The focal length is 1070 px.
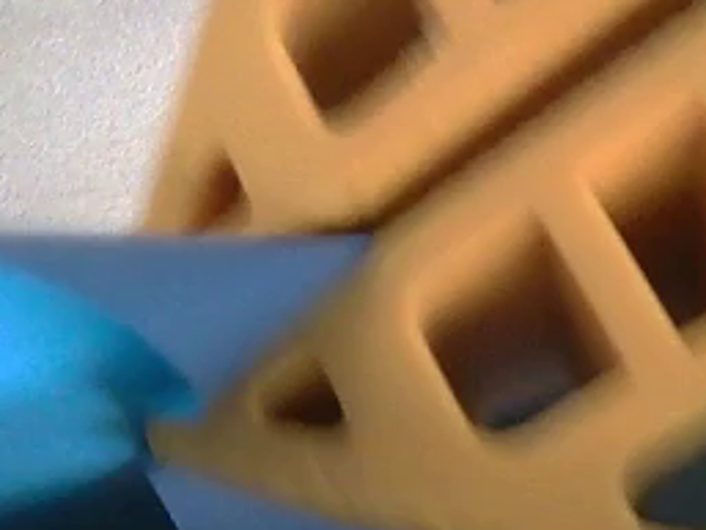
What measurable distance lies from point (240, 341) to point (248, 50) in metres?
0.019

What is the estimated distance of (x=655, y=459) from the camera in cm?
5.4

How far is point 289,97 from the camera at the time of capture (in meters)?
0.070

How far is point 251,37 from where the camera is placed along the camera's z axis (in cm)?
7.3

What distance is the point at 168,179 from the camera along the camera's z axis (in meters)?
0.075

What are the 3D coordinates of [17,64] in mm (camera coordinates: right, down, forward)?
(-72, -43, 255)

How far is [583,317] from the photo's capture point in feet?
0.201

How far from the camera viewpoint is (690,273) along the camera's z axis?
2.83 inches

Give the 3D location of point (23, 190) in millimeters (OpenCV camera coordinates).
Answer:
(-70, -15, 247)

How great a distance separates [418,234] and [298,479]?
0.055ft

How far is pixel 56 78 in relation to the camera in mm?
257

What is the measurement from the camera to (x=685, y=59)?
2.24 inches

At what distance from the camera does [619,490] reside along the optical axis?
55mm

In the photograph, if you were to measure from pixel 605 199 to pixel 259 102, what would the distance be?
0.077ft

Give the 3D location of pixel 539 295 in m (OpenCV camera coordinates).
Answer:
(0.012, 0.002, 0.069)

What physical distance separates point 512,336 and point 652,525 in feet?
0.073
